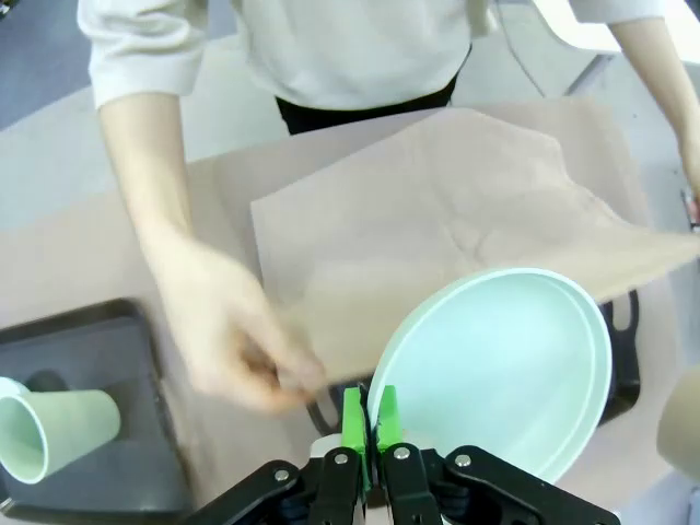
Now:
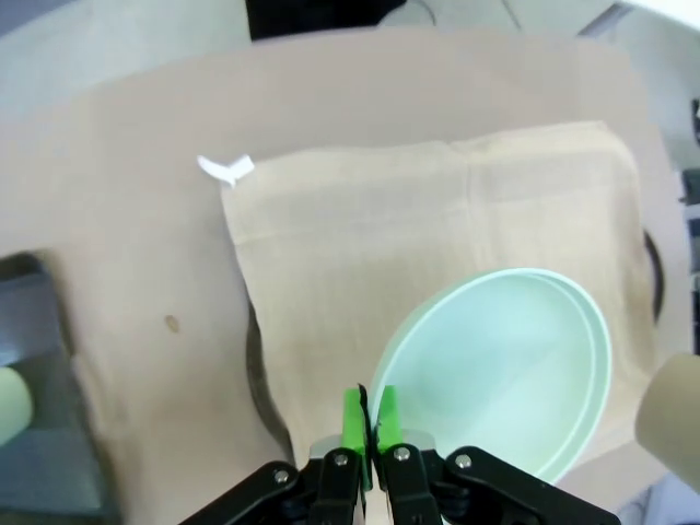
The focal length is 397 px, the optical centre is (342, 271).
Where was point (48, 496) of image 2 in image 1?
[129, 497]
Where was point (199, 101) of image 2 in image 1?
[249, 183]
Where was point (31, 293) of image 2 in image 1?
[124, 332]
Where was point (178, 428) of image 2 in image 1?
[244, 433]
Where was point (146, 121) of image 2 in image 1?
[210, 201]
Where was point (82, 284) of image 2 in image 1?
[167, 325]
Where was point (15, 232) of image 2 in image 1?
[108, 286]
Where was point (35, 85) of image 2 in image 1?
[85, 158]
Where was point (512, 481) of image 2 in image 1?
on the gripper
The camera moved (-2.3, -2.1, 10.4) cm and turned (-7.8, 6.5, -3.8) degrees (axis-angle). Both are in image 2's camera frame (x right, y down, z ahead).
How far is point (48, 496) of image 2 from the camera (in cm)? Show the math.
Match in image 1: (129, 497)
Lens distortion: too large to triangulate
Depth ≈ 26.3 cm
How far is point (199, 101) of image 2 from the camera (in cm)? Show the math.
Match in image 1: (249, 183)
Lens distortion: too large to triangulate
Depth ≈ 31.2 cm
